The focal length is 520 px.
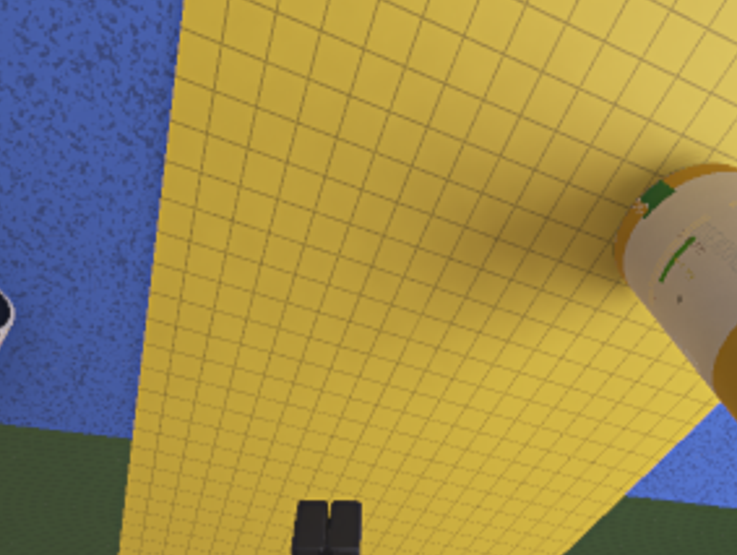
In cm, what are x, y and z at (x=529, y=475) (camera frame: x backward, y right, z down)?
(-27.5, 9.1, 11.1)

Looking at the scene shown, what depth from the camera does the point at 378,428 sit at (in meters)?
0.258

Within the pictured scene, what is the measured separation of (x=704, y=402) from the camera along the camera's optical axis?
249 millimetres

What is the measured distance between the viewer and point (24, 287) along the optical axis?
222mm

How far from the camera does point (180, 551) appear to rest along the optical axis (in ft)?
1.017

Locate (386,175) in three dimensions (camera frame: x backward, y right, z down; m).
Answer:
(-0.197, 0.007, -0.035)

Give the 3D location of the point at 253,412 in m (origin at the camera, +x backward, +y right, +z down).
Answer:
(-0.253, -0.057, 0.068)

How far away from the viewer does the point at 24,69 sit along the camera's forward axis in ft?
0.604

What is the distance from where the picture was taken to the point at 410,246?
0.210m

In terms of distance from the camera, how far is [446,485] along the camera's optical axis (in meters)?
0.280

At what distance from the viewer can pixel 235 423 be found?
25.6 cm

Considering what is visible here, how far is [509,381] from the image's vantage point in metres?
0.243
